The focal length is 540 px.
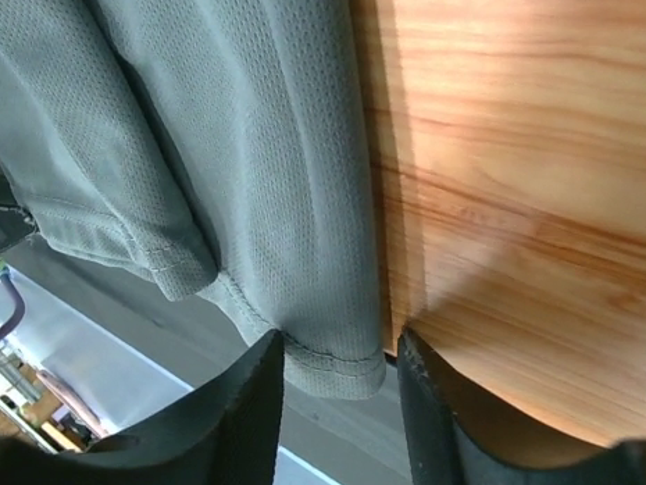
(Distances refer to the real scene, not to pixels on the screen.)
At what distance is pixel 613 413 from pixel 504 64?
0.258 ft

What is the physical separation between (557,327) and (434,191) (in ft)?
0.123

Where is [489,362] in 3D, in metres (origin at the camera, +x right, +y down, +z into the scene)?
(0.041, 0.029, 0.128)

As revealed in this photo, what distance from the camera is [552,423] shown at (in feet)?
0.417

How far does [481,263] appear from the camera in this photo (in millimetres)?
109

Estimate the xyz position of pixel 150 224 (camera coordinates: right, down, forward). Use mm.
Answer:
(-49, -5, 156)

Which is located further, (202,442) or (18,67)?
(18,67)

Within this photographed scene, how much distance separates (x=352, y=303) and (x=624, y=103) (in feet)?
0.244

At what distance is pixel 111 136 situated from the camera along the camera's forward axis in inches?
5.62

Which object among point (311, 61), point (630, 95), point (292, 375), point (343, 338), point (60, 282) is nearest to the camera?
point (630, 95)

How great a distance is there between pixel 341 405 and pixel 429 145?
0.122 meters

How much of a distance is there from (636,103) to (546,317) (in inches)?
1.92

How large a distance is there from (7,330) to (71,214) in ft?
0.708

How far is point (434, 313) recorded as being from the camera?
130mm

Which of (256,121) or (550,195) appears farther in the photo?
(256,121)

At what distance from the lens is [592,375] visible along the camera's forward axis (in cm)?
10.8

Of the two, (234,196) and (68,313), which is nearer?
(234,196)

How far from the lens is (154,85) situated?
0.135 metres

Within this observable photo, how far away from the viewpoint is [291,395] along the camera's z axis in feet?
0.713

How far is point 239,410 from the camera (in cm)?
8.8

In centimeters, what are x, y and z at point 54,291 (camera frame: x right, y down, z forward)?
(-18.5, 3.4, 37.7)

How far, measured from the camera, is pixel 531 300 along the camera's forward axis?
0.106 metres

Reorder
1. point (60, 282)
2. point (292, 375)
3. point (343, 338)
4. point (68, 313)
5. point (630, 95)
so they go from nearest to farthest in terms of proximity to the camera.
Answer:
point (630, 95)
point (343, 338)
point (292, 375)
point (60, 282)
point (68, 313)
